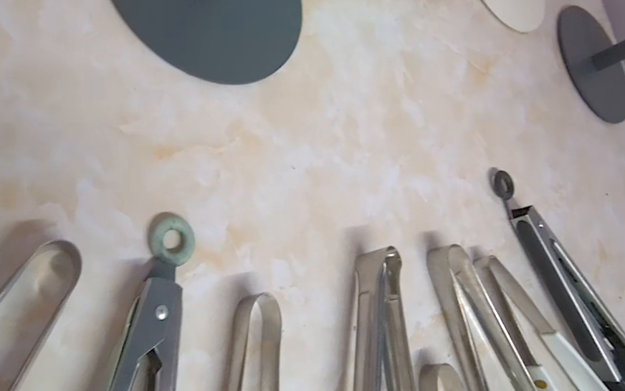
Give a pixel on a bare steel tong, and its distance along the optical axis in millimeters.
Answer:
[271, 382], 250 millimeters

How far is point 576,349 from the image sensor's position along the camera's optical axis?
43.9 centimetres

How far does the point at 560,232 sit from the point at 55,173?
1.424 feet

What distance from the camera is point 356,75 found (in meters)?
0.358

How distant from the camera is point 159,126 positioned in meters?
0.251

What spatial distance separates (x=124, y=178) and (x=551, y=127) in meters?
0.438

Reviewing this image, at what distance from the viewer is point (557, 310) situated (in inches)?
17.33

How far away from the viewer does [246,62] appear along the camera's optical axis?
0.294 meters

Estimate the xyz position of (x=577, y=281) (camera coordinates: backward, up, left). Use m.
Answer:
(-0.439, -0.068, -0.219)

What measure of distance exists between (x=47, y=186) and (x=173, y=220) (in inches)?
2.47

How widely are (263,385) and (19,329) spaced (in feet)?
0.401

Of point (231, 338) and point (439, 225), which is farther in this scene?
point (439, 225)

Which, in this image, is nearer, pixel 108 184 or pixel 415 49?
pixel 108 184

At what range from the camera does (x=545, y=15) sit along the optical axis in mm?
573

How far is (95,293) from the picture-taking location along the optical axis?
0.211 meters

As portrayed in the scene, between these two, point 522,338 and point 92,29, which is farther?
point 522,338

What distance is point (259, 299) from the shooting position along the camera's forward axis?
252 mm

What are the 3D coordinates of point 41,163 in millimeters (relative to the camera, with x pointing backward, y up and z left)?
(-209, 14, 127)
